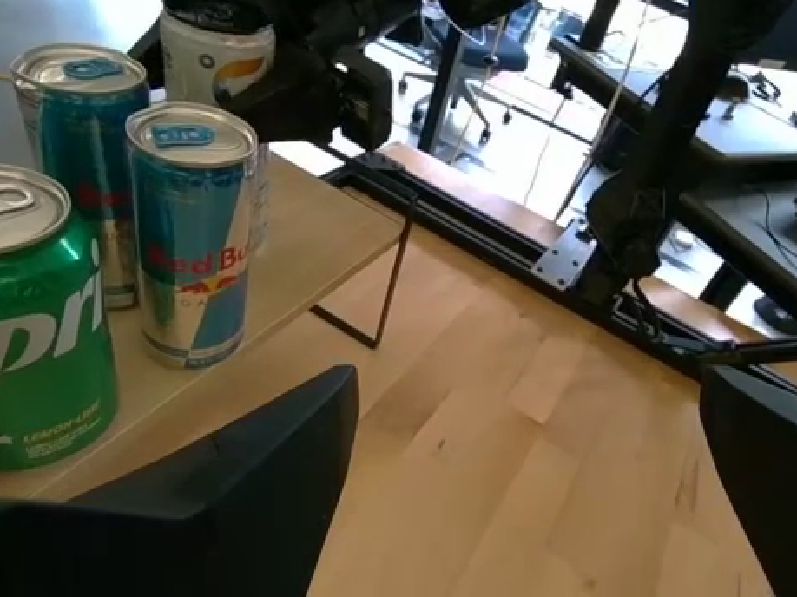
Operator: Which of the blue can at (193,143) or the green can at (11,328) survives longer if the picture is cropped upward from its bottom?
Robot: the blue can
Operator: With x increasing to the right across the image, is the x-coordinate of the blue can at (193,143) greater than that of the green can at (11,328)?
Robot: yes
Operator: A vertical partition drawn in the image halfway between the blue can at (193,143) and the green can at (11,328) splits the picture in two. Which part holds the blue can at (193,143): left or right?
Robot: right
